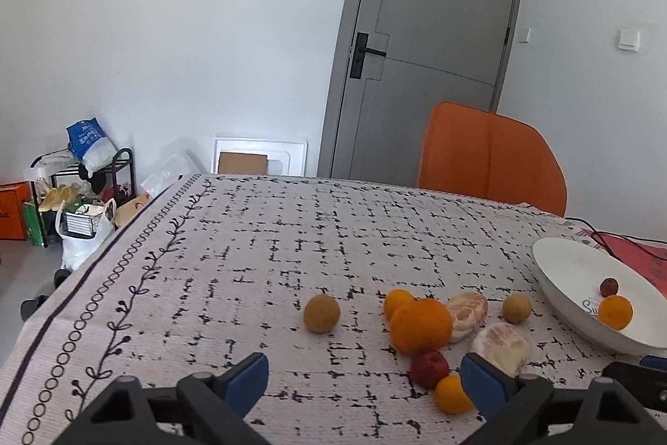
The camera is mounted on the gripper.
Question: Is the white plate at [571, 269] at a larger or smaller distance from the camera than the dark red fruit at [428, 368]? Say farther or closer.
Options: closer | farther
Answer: farther

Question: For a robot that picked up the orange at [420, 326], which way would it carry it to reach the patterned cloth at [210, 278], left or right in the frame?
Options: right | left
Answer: left

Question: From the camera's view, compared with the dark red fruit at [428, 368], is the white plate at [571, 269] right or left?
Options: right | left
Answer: right

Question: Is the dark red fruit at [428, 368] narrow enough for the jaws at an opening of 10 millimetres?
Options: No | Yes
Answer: No

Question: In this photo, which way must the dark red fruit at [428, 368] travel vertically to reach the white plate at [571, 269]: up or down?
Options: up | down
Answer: up

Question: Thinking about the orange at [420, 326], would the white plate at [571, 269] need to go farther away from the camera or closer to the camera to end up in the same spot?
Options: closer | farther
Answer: closer

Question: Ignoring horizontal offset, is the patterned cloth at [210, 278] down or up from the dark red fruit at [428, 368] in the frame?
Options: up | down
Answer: up

